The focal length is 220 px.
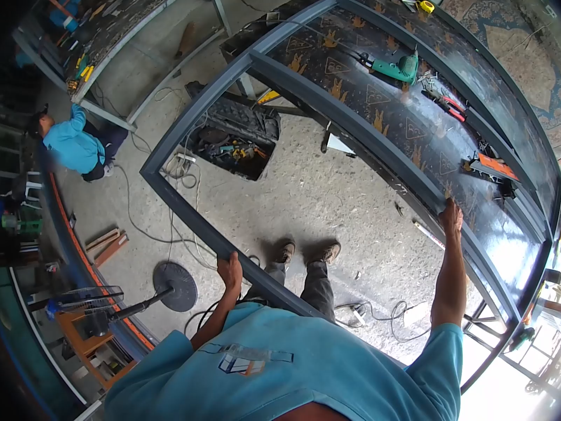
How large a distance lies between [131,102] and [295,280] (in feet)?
6.522

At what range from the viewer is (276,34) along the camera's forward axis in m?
0.562

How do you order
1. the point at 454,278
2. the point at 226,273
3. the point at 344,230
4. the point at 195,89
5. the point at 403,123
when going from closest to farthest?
the point at 454,278
the point at 226,273
the point at 403,123
the point at 195,89
the point at 344,230

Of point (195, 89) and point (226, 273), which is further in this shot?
point (195, 89)

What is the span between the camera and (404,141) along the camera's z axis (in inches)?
22.17

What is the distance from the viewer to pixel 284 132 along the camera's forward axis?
4.424 ft

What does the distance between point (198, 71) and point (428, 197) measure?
1.820 m

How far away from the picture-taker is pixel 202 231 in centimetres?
57.2

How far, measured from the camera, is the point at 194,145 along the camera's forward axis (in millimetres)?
1295

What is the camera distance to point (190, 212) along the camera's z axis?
594 mm

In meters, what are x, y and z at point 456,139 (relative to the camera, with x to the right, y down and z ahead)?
(0.625, -0.256, 0.546)

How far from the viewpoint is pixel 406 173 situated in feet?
1.794

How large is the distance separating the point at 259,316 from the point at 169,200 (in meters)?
0.429

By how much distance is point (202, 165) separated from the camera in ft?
4.520

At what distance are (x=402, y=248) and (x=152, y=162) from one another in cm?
147.8

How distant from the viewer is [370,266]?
130.6 cm

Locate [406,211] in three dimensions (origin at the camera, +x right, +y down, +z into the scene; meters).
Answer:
(0.844, 0.009, 1.266)

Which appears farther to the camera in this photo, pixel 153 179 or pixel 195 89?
pixel 195 89

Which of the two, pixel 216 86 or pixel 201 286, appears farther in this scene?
pixel 201 286

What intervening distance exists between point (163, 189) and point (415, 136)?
81.3 cm

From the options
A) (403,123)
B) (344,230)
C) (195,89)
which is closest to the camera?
(403,123)

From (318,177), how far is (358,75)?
792mm

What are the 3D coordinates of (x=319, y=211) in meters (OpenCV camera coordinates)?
(0.246, 0.009, 1.331)
